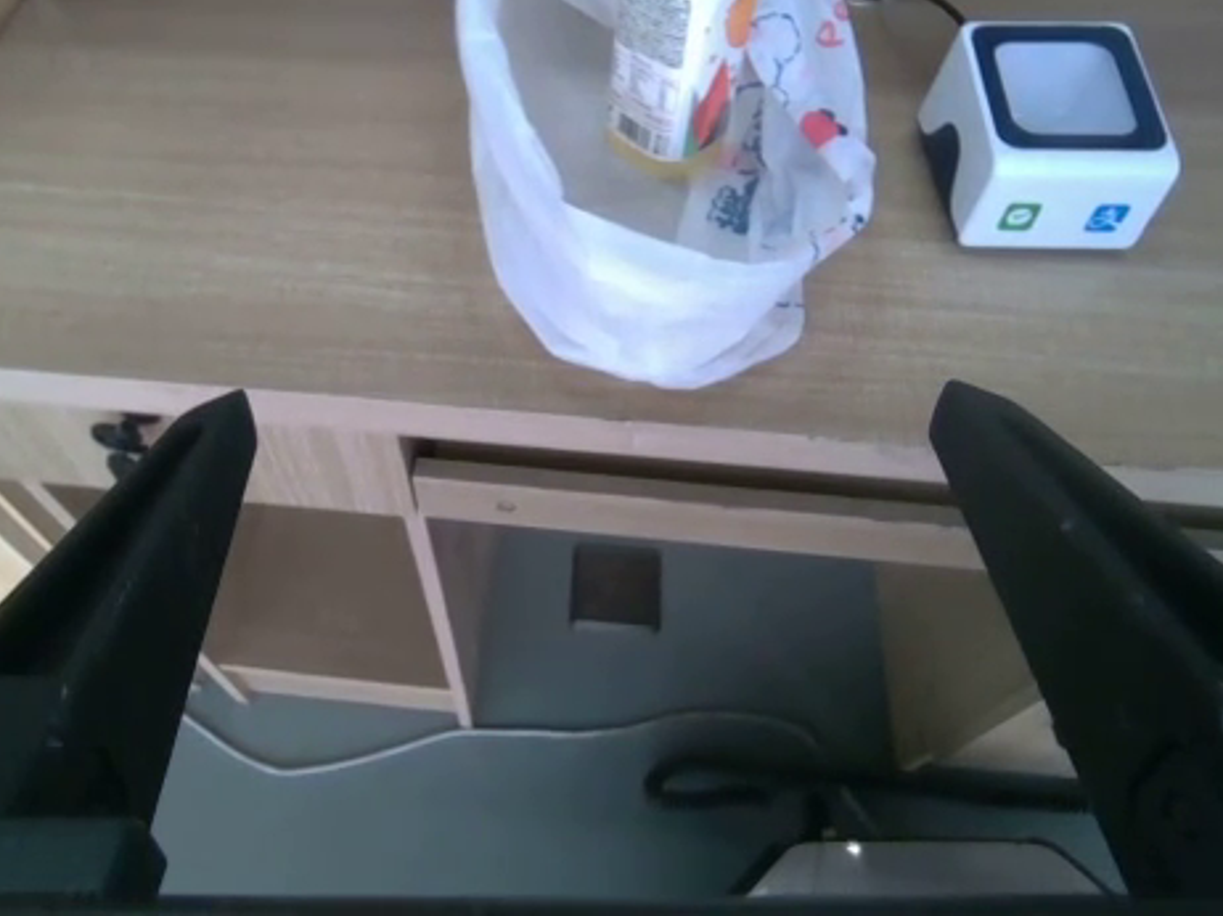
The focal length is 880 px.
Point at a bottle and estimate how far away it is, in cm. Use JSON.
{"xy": [686, 1], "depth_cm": 41.5}
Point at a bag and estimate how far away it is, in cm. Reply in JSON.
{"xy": [652, 268], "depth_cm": 34.7}
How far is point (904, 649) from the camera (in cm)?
102.4
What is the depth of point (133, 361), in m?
0.44
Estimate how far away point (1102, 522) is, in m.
0.10
